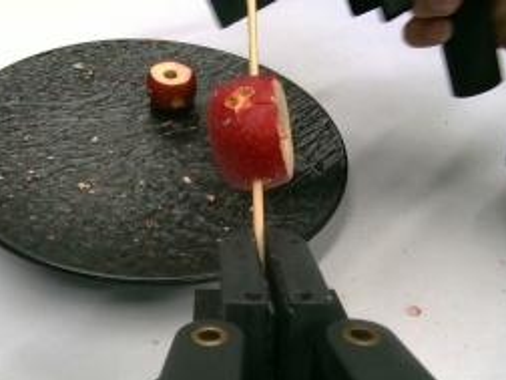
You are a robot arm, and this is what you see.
**Teleop here, how wide is the fruit seen at (171, 79) so I can set the jaws? Use cm. Number only.**
2.9

**How far are the fruit seen at (171, 79) and the plate seen at (83, 179) from each other? Use cm. Number only.**
8.7

**How far off is the plate from whoever took this picture? Use cm. Number only.**
21.7

**Along the viewing direction, how far away is the fruit seen at (171, 79)? Use cm. Number only.**
25.9

